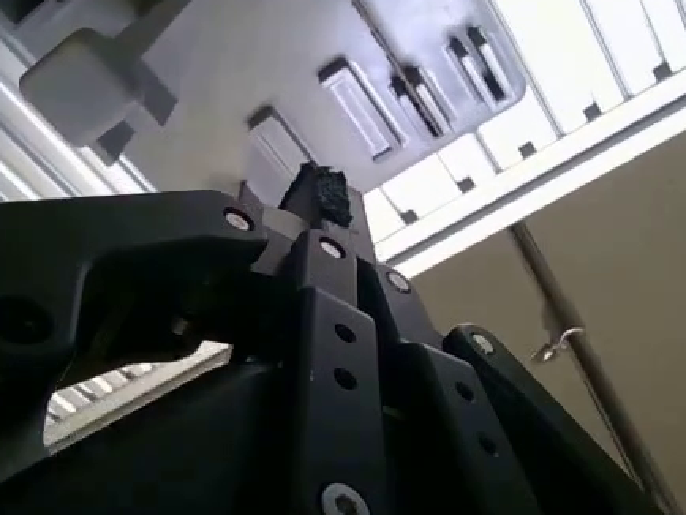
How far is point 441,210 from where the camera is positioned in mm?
386

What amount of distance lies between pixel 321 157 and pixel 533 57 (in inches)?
4.93

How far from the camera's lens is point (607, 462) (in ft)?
0.319

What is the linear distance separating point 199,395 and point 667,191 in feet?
4.658

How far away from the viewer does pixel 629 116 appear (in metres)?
0.354

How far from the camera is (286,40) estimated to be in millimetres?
315

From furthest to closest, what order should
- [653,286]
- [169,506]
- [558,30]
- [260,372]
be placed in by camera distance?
[653,286] > [558,30] > [260,372] > [169,506]

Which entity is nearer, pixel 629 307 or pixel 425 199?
pixel 425 199

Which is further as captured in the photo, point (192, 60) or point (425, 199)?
point (425, 199)

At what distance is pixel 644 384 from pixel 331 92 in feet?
5.192

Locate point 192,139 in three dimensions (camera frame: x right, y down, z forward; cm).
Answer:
(-8.5, -6.6, 34.4)

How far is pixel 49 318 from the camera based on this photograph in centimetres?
6.9

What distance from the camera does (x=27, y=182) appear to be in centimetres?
36.4

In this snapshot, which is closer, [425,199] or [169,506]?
[169,506]

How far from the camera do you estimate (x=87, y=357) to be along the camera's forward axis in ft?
0.288

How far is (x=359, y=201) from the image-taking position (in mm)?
154

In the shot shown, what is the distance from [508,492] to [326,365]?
26mm

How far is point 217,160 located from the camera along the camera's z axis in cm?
35.2

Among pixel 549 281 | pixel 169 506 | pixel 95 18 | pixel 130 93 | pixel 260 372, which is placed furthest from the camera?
pixel 549 281

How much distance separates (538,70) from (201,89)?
0.181m

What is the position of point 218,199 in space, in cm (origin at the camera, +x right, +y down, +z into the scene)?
(-2.2, -1.0, 11.1)

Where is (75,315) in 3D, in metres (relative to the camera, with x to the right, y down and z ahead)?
(-0.031, 0.007, 0.072)

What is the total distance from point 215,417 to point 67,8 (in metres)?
0.295
